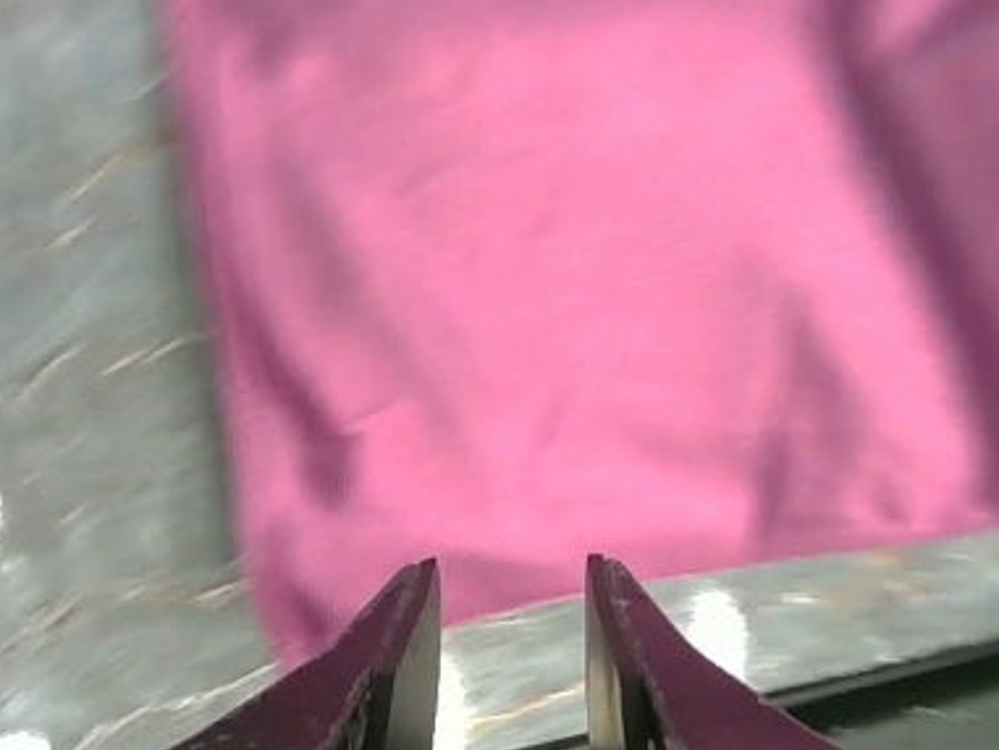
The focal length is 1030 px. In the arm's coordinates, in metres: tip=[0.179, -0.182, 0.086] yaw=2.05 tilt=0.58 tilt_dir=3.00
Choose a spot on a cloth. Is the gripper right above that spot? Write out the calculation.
Cloth: at (719, 195)
Where the gripper would land: (375, 402)
Error right in the picture ≈ 0.081 m
Error up in the picture ≈ 0.038 m
Picture right, in the arm's axes = (cos(yaw), sin(yaw)) = (cos(2.05), sin(2.05)) = (-0.461, 0.887)
Picture up, in the arm's axes = (-sin(yaw), cos(yaw)) = (-0.887, -0.461)
Move = error right × picture right + error up × picture up = 0.081 × (-0.461, 0.887) + 0.038 × (-0.887, -0.461) = (-0.071, 0.054) m
Goal = tip + move = (0.179, -0.182) + (-0.071, 0.054) = (0.108, -0.128) m
Distance to move = √((-0.071)² + 0.054²) = 0.089 m
Lined up (within 0.02 m)? 0.089 ≥ 0.02, so no
